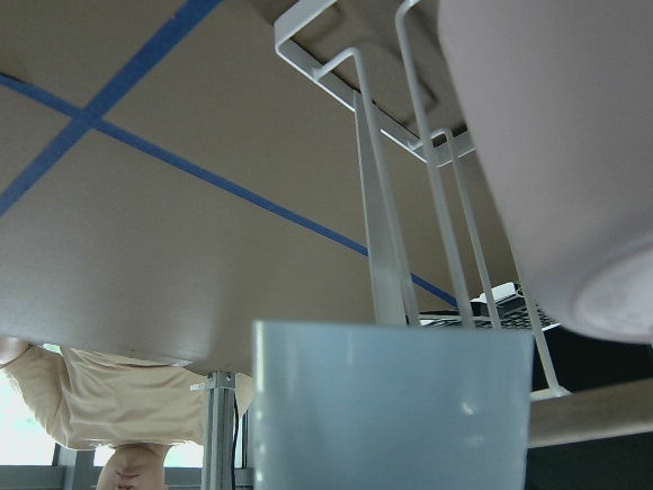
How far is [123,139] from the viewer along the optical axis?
11.37 inches

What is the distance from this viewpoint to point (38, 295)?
1.570ft

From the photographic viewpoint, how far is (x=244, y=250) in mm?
421

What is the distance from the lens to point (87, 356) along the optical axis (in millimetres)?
1192

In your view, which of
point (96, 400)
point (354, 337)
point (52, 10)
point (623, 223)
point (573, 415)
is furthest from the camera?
point (96, 400)

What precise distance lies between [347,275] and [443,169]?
175 mm

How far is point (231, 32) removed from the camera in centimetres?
22.9

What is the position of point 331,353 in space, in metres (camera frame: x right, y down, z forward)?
(0.001, 0.021, 0.103)

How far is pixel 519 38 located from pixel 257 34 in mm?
157

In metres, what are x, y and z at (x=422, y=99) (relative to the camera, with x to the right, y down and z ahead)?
(0.051, -0.077, 0.275)

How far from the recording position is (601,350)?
19.94 inches

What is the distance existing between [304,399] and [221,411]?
66.8 centimetres

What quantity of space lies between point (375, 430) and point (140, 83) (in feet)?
0.708

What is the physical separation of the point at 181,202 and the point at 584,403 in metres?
0.274

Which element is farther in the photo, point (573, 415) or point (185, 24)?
point (185, 24)

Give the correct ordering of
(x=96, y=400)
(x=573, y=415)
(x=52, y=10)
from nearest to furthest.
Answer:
(x=573, y=415)
(x=52, y=10)
(x=96, y=400)

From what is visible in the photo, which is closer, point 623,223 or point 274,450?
point 623,223

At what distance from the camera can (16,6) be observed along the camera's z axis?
212 mm

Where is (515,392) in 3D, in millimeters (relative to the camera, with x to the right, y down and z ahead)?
(40, 31, 109)

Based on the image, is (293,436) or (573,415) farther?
(573,415)

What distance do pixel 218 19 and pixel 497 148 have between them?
0.532ft

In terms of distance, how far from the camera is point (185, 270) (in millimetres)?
448

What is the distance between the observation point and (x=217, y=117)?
0.278m
